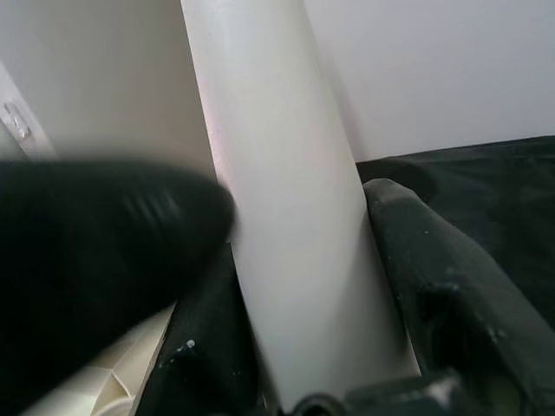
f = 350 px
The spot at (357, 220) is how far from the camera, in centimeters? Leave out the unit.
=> 7.3
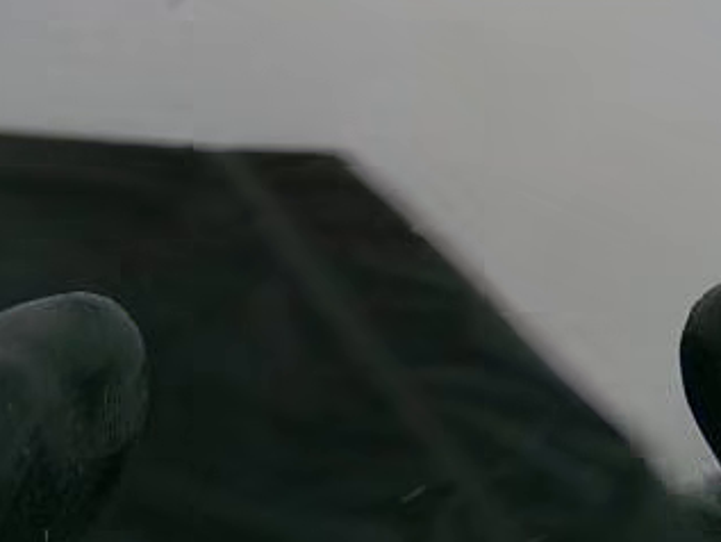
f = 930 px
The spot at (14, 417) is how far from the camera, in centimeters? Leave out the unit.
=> 6.8
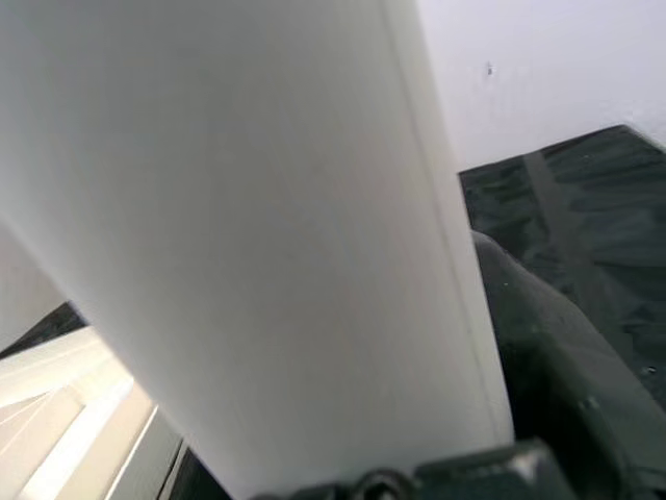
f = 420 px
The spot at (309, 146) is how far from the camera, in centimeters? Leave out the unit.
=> 4.8
